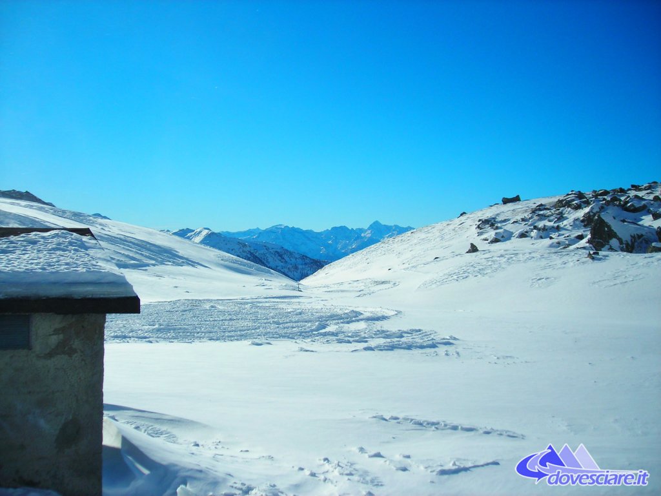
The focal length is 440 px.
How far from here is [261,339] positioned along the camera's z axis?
1353 centimetres

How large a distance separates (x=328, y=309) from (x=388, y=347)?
8.08m

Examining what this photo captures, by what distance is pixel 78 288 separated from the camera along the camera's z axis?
11.0 feet

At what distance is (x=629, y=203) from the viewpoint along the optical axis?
39188 millimetres

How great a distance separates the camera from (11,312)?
311 cm

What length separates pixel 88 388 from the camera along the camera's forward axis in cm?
345

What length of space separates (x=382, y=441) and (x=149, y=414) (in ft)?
10.4

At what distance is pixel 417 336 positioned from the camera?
45.5 feet

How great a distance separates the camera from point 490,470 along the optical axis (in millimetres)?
4770

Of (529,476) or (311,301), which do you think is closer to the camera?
(529,476)

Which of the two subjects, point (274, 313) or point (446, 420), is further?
point (274, 313)

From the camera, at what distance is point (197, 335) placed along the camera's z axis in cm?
1397

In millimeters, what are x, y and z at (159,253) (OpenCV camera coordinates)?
(-15687, 502, 40094)

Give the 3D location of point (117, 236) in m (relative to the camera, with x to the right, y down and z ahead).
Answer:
(-20.41, -1.14, 41.91)

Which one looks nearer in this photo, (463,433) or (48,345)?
(48,345)

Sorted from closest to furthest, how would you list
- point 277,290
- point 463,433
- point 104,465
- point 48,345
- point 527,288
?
point 48,345 < point 104,465 < point 463,433 < point 527,288 < point 277,290

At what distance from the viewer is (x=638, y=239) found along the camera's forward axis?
28719 mm

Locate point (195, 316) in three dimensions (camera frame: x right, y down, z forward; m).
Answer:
(-5.35, 2.69, 17.33)

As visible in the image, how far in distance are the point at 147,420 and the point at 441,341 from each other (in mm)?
9272

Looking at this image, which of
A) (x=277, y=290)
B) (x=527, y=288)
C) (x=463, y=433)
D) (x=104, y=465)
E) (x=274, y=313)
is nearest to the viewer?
(x=104, y=465)

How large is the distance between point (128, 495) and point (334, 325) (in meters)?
12.5

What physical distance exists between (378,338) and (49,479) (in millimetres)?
10840

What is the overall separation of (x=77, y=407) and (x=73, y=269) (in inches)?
42.6
